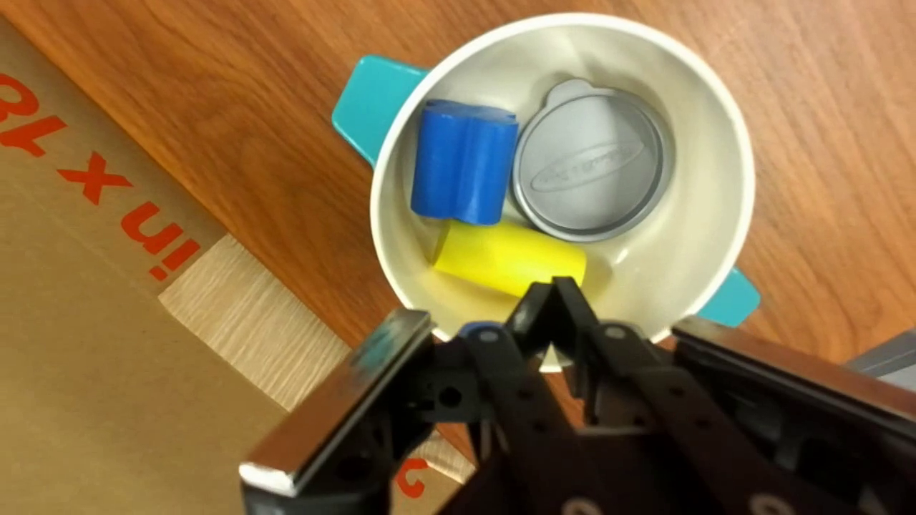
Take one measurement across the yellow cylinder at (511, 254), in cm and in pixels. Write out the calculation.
Real span ≈ 2.8 cm
Endpoints: (500, 290), (521, 226)
Span in pixels = √((521 − 500)² + (290 − 226)²) = 67 px
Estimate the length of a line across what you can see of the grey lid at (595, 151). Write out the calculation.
Real span ≈ 6.4 cm
Endpoints: (572, 240), (613, 88)
Span in pixels = √((613 − 572)² + (240 − 88)²) = 157 px
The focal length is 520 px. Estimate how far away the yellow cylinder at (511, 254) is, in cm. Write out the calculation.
Distance = focal length × real span ÷ span in pixels = 520 × 2.8 ÷ 67 = 21.7 cm
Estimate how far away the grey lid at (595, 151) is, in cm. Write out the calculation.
Distance = focal length × real span ÷ span in pixels = 520 × 6.4 ÷ 157 = 21.2 cm
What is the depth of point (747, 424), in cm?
10.9
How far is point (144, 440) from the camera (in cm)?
20.2
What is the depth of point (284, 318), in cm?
28.4
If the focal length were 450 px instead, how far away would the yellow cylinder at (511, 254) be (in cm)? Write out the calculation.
Distance = focal length × real span ÷ span in pixels = 450 × 2.8 ÷ 67 = 18.8 cm
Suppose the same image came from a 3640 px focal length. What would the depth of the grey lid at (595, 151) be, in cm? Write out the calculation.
Distance = focal length × real span ÷ span in pixels = 3640 × 6.4 ÷ 157 = 148.4 cm
